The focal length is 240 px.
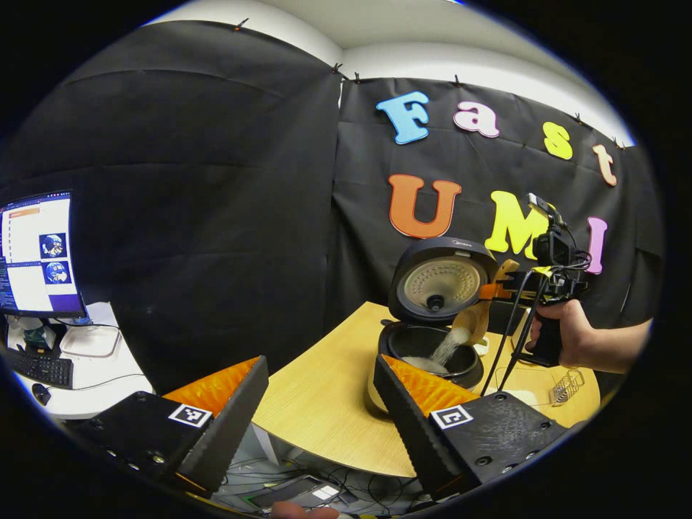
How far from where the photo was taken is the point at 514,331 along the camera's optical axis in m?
0.81

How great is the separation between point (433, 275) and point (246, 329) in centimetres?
76.1

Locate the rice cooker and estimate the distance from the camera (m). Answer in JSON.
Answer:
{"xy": [429, 357], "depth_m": 0.510}

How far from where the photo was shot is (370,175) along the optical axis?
974 mm

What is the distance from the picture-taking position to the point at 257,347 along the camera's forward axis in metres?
0.90

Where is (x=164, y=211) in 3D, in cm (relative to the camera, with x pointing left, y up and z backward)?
(52.4, 16.3, -50.4)

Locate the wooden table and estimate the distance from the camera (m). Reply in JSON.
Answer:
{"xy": [331, 432], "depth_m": 0.316}

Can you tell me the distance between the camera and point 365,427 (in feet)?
1.11

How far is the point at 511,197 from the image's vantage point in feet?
2.54

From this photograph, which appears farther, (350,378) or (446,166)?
(446,166)

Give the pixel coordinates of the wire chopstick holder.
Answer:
[566,386]

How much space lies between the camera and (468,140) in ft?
2.59

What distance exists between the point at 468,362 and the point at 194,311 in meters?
0.83

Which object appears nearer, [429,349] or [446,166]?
[429,349]

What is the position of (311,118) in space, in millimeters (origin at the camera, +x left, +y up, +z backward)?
(137, 690, -809)

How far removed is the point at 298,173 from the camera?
85.2cm

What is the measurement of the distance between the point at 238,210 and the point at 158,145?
0.39m

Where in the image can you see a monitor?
(30,252)

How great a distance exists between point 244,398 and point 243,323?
84.1cm

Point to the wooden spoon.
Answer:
(479, 317)

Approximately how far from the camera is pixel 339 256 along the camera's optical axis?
3.595 feet

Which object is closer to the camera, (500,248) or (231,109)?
(231,109)
